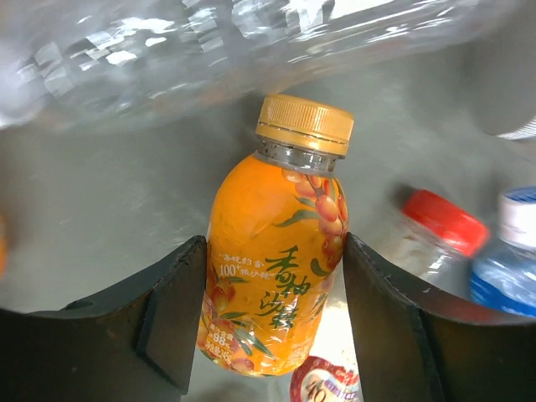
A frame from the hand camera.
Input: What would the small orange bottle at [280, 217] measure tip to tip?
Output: Tip to tip, the small orange bottle at [280, 217] measures about 11.2 centimeters.
